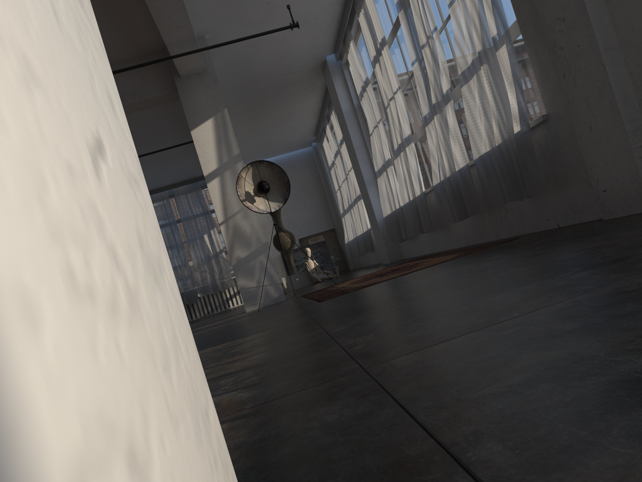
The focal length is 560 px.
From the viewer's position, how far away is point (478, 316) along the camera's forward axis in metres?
1.47

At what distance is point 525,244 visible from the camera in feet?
12.3

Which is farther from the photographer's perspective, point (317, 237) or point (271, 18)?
point (317, 237)

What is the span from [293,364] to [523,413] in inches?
41.0

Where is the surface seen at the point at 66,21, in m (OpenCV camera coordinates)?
(-0.10, -0.09, 0.21)

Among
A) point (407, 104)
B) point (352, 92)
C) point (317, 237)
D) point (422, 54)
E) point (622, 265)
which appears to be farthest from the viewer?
point (317, 237)

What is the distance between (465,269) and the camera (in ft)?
10.5

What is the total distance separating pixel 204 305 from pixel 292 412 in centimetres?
1562

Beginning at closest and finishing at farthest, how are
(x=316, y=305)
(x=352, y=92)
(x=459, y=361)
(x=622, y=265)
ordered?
(x=459, y=361), (x=622, y=265), (x=316, y=305), (x=352, y=92)

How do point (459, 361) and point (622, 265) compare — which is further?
point (622, 265)

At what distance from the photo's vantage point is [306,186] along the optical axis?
17010 mm

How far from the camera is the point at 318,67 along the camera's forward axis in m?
10.6

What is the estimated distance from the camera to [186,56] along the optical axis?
732 cm

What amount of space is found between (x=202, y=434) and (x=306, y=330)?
7.73ft

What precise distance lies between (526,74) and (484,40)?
1.47 feet

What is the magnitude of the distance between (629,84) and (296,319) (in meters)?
2.42

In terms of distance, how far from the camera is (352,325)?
218 centimetres

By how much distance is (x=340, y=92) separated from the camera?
10305 millimetres

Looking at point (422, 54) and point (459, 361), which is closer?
point (459, 361)

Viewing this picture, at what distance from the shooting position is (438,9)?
5740 mm

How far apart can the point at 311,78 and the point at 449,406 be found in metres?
11.0

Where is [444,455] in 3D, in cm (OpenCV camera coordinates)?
(11, 23, 62)

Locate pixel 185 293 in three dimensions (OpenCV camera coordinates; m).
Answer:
(-4.52, 1.14, 15.76)
